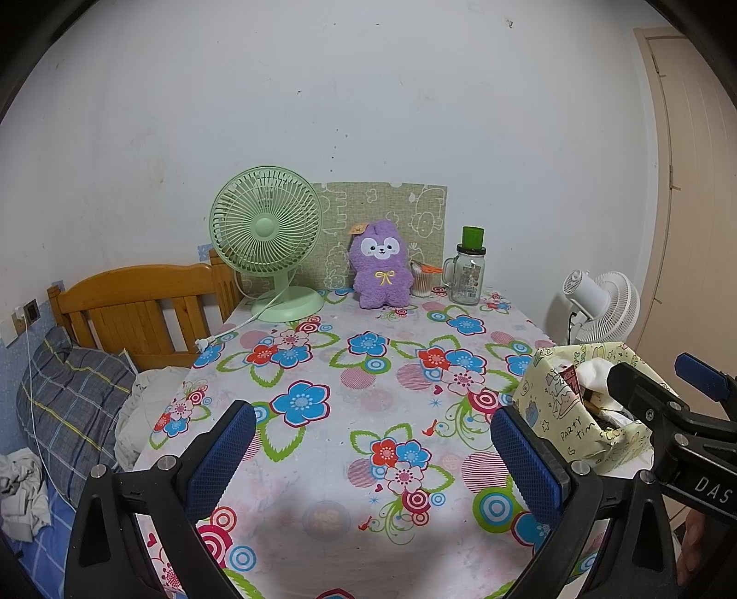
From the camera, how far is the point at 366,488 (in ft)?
0.846

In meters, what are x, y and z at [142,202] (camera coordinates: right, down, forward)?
(-0.668, -0.350, 0.568)

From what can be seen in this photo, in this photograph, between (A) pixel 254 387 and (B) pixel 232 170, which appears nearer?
(A) pixel 254 387

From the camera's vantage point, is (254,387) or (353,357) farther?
(353,357)

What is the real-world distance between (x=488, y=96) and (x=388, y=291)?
63.8cm

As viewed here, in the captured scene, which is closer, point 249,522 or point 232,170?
point 249,522

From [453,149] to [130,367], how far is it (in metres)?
1.216

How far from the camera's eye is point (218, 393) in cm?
37.8

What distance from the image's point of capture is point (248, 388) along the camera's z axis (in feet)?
1.297

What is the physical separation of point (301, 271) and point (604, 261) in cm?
111.1

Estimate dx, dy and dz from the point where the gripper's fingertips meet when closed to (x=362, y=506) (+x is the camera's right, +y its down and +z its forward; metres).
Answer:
(-0.009, 0.147, 0.108)

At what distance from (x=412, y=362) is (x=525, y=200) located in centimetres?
63.5

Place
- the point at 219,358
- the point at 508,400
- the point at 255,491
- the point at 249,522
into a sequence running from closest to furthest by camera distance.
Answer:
1. the point at 249,522
2. the point at 255,491
3. the point at 508,400
4. the point at 219,358

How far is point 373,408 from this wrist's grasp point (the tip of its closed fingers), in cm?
25.1

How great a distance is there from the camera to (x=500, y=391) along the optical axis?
1.270ft

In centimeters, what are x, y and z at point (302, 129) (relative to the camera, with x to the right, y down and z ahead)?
(-17.1, -47.8, 57.1)

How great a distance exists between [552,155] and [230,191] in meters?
0.896

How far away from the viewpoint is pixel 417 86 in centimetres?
54.0

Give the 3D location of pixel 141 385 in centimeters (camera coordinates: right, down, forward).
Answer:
(-58.3, 15.9, 52.8)

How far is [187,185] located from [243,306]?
0.383 metres

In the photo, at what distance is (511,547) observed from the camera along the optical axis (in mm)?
179

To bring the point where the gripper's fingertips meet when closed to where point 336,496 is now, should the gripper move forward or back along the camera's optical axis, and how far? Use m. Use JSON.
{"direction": "forward", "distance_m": 0.118}

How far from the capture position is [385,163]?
0.636 m

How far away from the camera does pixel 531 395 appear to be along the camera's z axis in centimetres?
30.7

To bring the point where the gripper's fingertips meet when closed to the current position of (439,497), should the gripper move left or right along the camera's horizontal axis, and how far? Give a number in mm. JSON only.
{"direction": "right", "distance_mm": 70}

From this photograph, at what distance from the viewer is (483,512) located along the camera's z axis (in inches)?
8.68

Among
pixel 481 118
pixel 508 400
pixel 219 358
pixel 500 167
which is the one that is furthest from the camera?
pixel 500 167
